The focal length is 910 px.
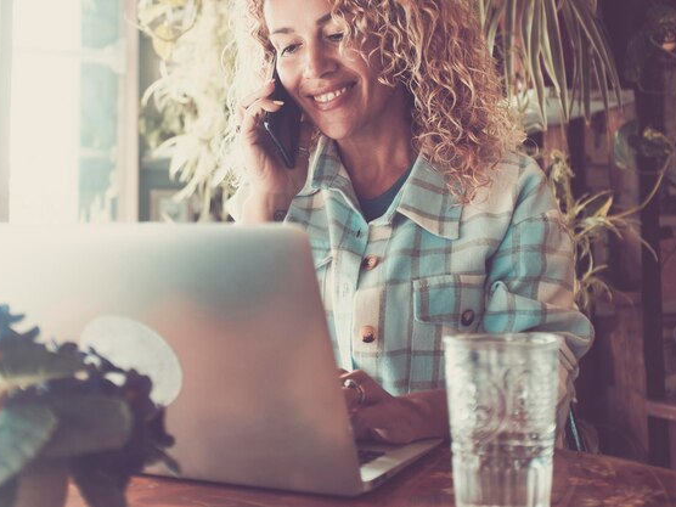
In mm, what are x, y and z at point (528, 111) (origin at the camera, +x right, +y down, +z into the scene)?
(487, -364, 2319)

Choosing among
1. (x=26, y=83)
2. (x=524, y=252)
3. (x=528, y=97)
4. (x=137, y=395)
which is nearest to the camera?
(x=137, y=395)

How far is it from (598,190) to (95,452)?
2.19 metres

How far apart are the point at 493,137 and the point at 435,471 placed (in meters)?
0.82

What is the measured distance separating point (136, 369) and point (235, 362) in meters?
0.07

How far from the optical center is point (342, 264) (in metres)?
1.45

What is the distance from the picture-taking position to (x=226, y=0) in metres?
2.85

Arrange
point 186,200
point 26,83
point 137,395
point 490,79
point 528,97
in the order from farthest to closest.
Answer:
point 186,200 → point 26,83 → point 528,97 → point 490,79 → point 137,395

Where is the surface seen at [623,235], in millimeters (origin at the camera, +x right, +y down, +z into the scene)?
(794, -51, 2524)

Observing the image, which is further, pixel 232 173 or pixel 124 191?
pixel 124 191

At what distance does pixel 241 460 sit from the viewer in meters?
0.71

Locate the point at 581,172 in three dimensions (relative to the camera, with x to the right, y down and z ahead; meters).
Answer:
(0.70, -0.23, 2.59)

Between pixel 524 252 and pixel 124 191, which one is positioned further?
pixel 124 191

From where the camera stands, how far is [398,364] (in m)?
1.40

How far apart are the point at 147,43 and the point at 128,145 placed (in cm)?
47

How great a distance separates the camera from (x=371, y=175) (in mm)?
1575

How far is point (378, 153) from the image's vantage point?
5.16ft

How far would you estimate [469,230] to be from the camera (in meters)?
1.40

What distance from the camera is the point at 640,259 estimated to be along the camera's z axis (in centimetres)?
246

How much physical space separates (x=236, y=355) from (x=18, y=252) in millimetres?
188

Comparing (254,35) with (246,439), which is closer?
(246,439)

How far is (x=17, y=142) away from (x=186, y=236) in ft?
8.28

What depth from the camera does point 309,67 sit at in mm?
1478
